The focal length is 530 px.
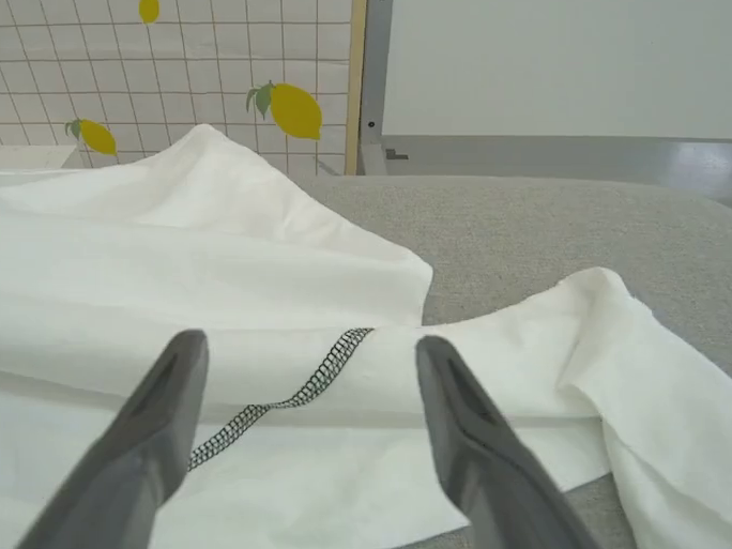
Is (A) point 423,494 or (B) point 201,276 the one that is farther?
(B) point 201,276

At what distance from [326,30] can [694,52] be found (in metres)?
0.672

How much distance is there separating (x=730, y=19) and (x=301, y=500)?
1.139 metres

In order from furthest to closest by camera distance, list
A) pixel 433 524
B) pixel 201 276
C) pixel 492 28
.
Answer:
pixel 492 28 > pixel 201 276 > pixel 433 524

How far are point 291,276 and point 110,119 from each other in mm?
750

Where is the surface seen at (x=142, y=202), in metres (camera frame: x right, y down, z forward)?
(-0.147, -0.048, 0.334)

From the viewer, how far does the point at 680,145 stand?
1235 mm

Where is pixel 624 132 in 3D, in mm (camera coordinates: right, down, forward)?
(494, -273, 1100)

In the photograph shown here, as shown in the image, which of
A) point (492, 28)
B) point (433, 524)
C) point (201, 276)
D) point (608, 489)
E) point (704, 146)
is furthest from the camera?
point (704, 146)

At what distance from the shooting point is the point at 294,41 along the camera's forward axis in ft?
2.546

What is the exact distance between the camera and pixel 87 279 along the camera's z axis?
0.700 feet

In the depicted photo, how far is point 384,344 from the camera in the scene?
7.78 inches

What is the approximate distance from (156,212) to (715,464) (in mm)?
296

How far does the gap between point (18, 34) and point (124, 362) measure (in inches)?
31.43

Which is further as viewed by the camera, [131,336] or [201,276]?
[201,276]

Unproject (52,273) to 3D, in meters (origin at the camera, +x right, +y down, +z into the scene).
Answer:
(-0.133, -0.001, 0.209)

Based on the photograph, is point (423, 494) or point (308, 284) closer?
point (423, 494)

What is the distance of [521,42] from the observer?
3.195ft

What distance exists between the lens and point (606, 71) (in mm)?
1019

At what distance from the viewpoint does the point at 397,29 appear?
93.6cm

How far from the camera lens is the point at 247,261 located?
23.5cm

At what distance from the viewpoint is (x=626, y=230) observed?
1.199 ft

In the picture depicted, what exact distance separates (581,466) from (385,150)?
93.4cm
